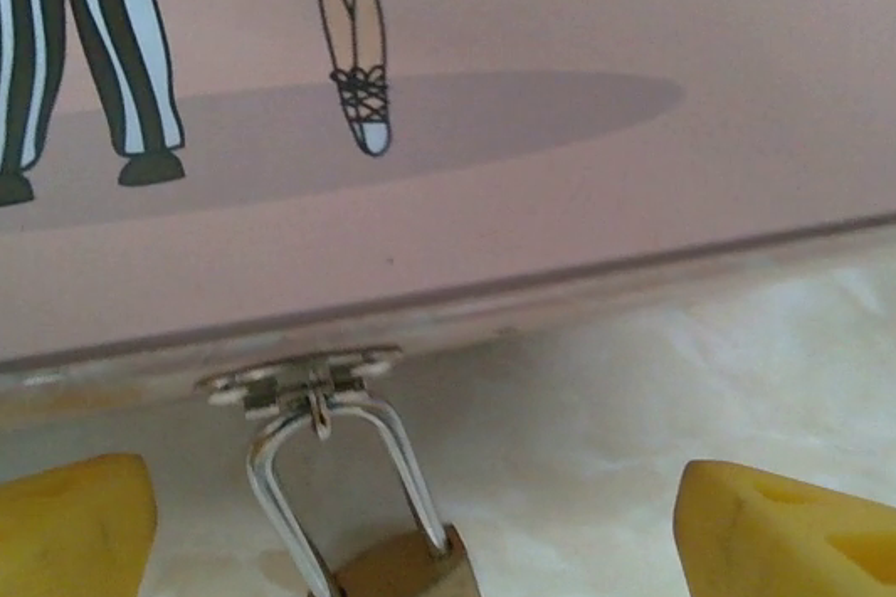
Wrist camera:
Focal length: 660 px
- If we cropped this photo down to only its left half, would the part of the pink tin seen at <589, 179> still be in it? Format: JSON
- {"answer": "no"}
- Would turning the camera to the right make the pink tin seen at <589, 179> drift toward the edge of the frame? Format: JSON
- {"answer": "no"}
